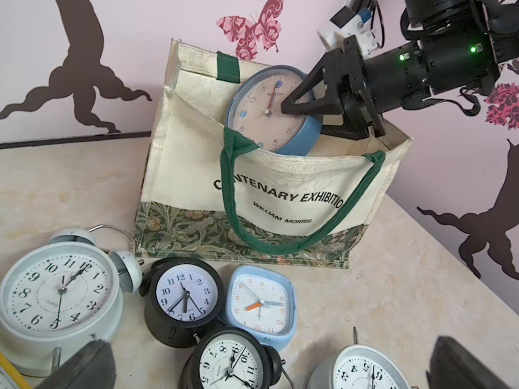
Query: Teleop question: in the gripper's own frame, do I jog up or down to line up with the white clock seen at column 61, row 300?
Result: In the gripper's own frame, pointing straight at the white clock seen at column 61, row 300 requires the gripper to move down.
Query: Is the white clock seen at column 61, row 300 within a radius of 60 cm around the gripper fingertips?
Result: yes
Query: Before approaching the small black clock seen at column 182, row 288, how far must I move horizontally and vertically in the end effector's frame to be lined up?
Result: It's 9.9 cm to the left and 20.0 cm down in the gripper's frame.
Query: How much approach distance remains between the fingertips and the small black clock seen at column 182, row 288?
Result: I'd say 22.6 cm.
